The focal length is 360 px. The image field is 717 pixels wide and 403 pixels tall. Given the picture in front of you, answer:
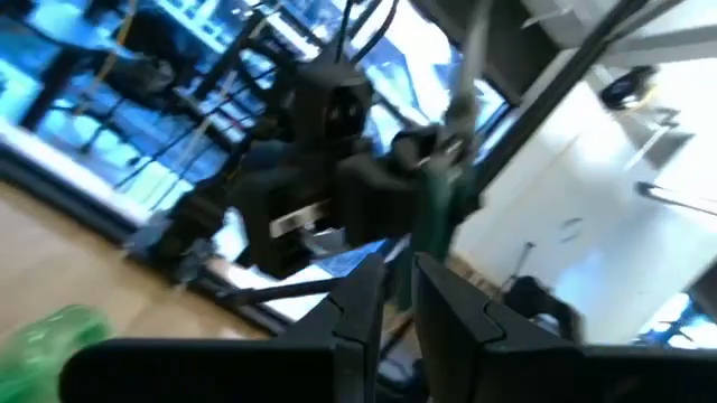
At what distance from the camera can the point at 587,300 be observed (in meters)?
2.914

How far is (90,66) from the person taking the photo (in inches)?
75.77

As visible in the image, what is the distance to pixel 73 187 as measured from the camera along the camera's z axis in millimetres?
631

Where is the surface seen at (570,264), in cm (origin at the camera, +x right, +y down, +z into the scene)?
(175.2, 50.1, 301.9)

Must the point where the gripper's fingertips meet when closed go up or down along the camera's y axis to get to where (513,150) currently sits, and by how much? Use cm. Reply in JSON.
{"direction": "up", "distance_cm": 11.8}

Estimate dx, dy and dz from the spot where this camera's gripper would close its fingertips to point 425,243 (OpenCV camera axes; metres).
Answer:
(0.026, 0.003, 0.098)

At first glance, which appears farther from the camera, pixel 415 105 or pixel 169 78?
pixel 415 105

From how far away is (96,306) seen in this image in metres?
0.484

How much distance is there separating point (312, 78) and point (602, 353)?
0.241 metres

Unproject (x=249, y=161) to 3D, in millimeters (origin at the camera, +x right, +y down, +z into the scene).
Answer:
(-96, -37, 310)

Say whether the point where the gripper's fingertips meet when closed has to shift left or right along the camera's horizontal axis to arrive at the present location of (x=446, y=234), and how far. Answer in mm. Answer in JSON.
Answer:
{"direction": "right", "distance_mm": 39}

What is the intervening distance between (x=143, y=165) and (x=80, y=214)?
96.85 inches

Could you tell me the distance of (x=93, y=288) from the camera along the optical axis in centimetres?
50.4

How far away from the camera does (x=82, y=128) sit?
2.532 meters

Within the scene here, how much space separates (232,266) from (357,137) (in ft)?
2.039

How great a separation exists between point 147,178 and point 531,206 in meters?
3.062

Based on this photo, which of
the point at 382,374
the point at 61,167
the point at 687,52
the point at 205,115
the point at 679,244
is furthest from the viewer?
the point at 679,244

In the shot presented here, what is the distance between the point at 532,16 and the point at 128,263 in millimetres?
3623

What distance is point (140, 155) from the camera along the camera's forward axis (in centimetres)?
278.7

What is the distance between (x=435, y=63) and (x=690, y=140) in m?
2.142

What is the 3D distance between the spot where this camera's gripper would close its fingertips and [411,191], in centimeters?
10.8

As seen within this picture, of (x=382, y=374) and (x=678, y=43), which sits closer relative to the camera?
(x=382, y=374)

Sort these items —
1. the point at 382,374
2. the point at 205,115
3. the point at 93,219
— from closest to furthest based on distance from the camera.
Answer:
the point at 93,219 → the point at 382,374 → the point at 205,115

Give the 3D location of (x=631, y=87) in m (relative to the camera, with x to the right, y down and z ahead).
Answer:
(2.027, -0.882, 2.698)

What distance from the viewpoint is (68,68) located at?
1.833 m

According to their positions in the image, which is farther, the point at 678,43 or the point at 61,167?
the point at 678,43

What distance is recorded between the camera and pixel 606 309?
284.4 centimetres
